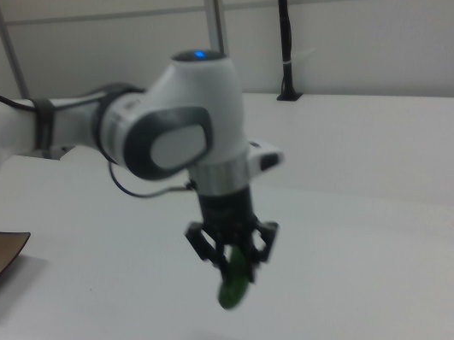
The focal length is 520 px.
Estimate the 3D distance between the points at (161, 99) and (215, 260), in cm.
29.0
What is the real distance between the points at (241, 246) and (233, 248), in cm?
1.7
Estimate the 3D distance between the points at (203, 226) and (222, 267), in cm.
7.8
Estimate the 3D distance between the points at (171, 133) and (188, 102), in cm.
4.6
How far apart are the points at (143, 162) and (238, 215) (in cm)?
17.6
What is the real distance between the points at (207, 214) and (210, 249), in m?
0.103
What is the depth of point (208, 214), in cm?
70.5
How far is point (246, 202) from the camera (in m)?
0.698
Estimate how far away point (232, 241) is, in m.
0.745
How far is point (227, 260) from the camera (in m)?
0.792
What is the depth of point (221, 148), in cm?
64.0
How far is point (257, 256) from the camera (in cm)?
76.1
